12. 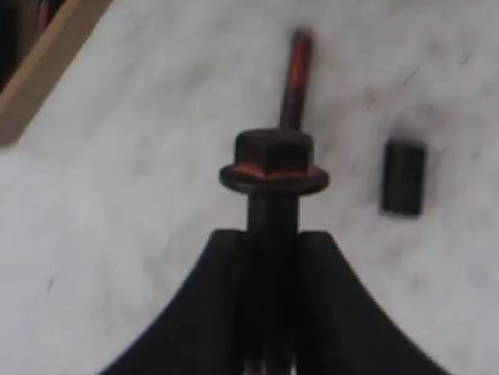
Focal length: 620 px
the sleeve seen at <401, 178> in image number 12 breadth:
18 mm
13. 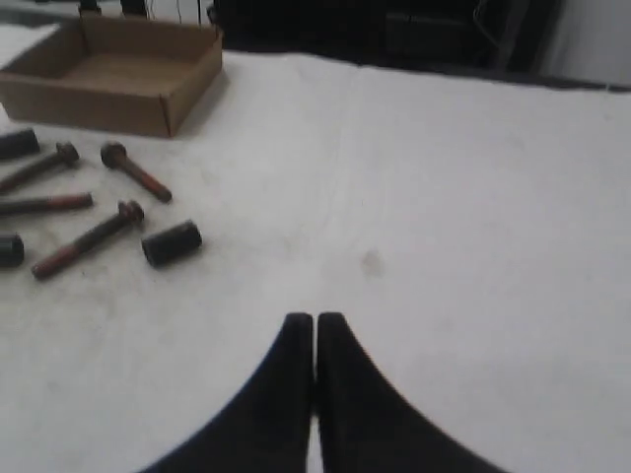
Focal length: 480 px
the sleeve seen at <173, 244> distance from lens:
327 mm
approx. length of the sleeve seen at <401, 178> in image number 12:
32 mm
